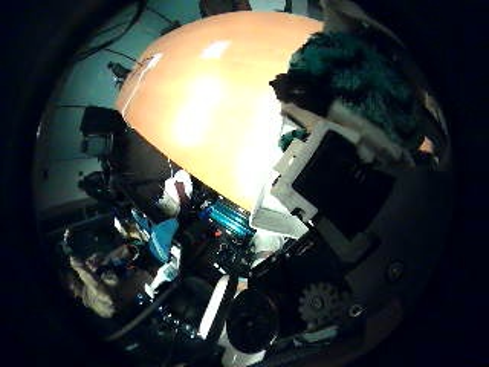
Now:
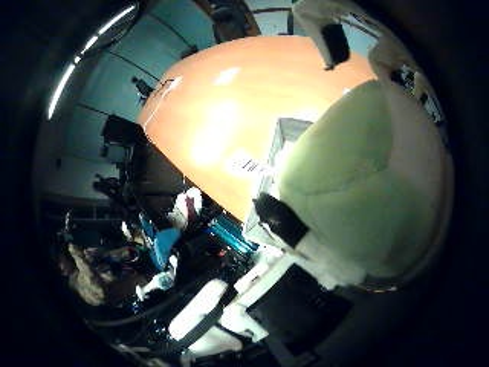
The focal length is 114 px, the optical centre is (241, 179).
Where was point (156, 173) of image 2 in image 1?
[140, 159]
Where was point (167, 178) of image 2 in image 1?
[151, 163]
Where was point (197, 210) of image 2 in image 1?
[188, 194]
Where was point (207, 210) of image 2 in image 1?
[198, 193]
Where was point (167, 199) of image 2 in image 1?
[155, 186]
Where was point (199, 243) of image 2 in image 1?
[196, 230]
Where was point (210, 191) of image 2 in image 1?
[203, 177]
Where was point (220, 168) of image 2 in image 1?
[212, 152]
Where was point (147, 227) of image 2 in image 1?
[141, 220]
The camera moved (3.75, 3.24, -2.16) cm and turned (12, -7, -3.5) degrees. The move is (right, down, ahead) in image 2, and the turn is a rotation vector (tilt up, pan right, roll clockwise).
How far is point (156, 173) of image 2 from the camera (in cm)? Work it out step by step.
Same point in image 1: (140, 159)
Lens distortion: too large to triangulate
Estimated depth ≈ 230.8 cm
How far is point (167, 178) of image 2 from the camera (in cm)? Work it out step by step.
Same point in image 1: (151, 163)
Lens distortion: too large to triangulate
Estimated depth ≈ 208.5 cm
